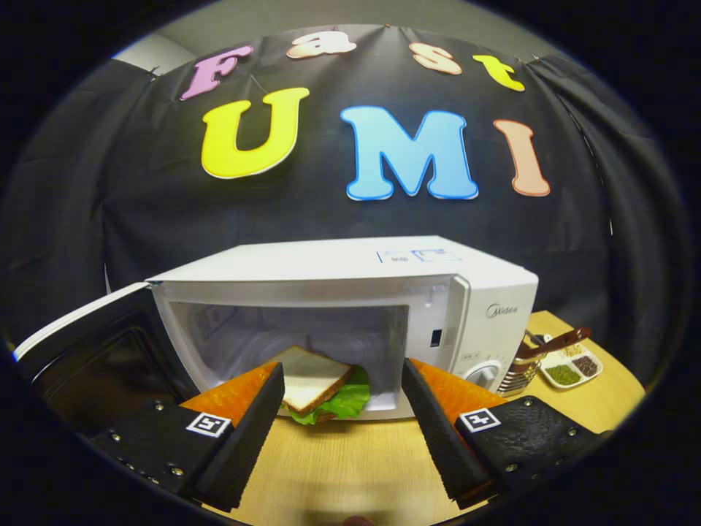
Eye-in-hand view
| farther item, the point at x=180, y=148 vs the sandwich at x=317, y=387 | the point at x=180, y=148 |
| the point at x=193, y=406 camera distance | 2.8 in |
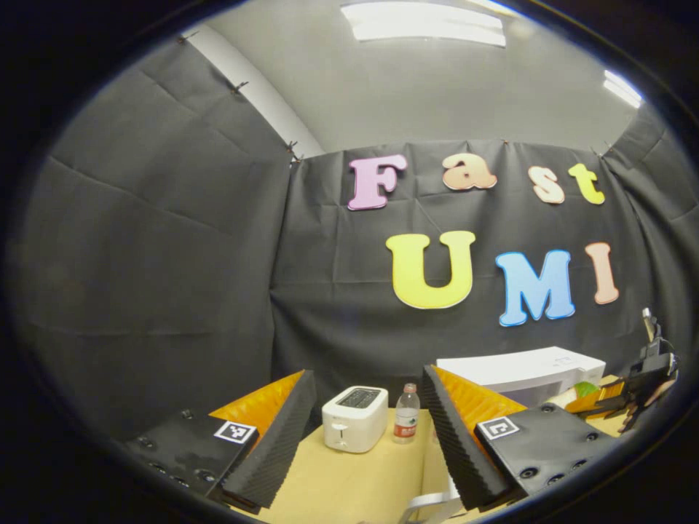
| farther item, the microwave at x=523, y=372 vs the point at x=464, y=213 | the point at x=464, y=213 |
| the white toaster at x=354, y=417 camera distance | 17.4 in |
